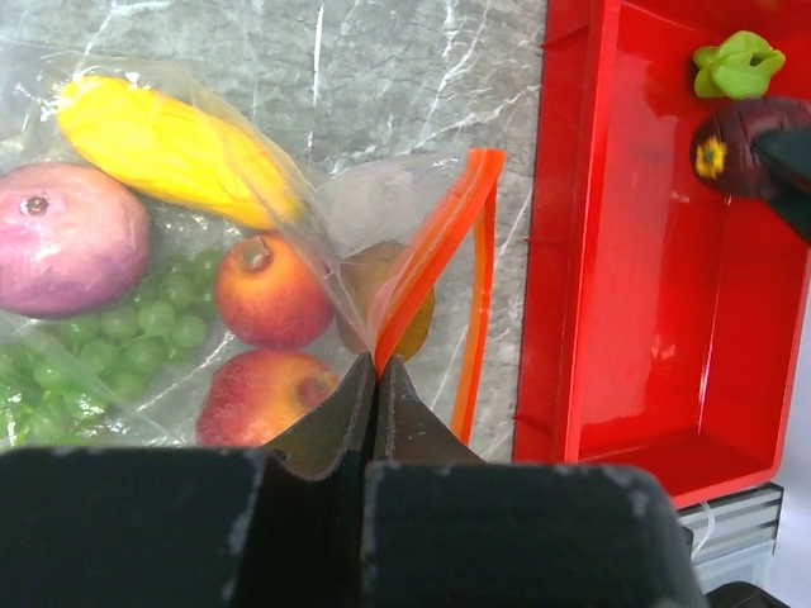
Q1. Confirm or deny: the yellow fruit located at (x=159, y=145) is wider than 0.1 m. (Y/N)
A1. N.

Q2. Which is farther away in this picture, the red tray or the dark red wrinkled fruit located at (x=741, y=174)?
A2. red tray

